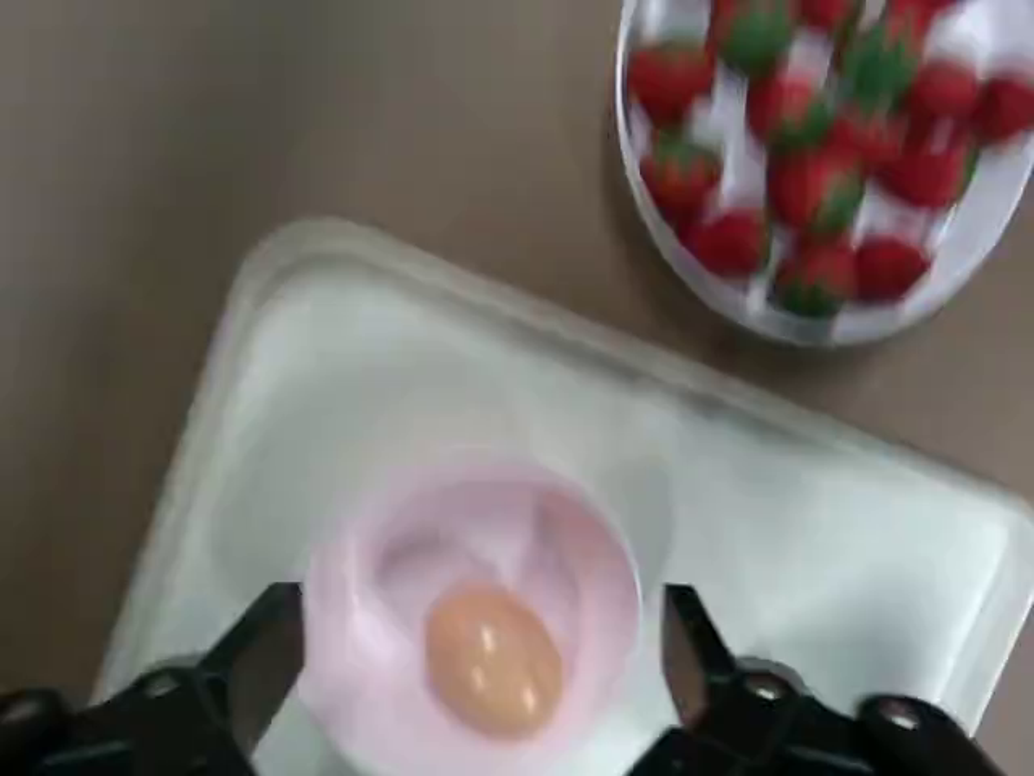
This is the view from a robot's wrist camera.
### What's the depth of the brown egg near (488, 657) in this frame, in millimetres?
226

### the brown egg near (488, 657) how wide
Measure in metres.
0.059

